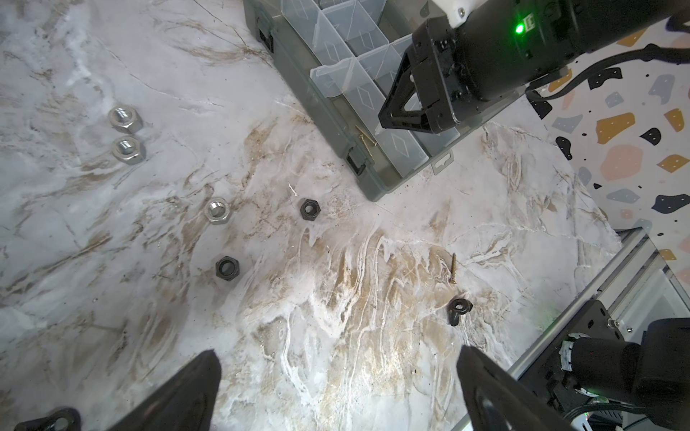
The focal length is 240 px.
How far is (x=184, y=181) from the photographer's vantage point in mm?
261

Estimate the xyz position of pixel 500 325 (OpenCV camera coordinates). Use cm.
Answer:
(20.9, 12.1, 31.8)

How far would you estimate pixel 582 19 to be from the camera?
12.3cm

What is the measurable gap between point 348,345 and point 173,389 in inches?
8.32

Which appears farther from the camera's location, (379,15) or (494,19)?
(379,15)

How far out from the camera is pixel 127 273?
0.227 meters

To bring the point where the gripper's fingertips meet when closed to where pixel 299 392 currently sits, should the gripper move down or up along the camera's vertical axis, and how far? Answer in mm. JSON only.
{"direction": "down", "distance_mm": 101}

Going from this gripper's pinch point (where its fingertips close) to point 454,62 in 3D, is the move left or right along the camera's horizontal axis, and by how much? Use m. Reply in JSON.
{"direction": "right", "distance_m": 0.080}

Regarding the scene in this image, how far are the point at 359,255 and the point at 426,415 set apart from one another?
17.7 centimetres

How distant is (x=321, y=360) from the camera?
25.1cm

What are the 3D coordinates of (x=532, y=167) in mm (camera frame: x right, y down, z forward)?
(327, -95, 413)

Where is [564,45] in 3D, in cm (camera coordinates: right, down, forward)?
(12.3, -9.4, 13.3)

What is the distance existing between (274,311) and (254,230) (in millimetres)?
84

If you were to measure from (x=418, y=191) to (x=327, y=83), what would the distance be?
17.9cm

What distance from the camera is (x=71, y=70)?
26.0cm

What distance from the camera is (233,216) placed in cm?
26.5

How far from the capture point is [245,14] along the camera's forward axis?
0.316 m

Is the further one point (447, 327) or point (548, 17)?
point (447, 327)

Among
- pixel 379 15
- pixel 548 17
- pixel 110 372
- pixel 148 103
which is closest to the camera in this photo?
pixel 548 17

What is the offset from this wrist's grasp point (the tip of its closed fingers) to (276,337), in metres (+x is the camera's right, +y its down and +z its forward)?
(-0.064, 0.053, 0.152)

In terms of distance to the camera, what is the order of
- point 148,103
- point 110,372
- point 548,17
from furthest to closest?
point 148,103 → point 110,372 → point 548,17

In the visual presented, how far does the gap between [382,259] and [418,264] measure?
0.165 ft

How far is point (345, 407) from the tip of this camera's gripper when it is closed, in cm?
19.4

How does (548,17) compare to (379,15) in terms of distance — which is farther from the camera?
(379,15)

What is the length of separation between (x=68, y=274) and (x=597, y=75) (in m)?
0.786

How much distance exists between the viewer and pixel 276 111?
31.3 centimetres

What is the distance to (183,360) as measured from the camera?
0.221 metres
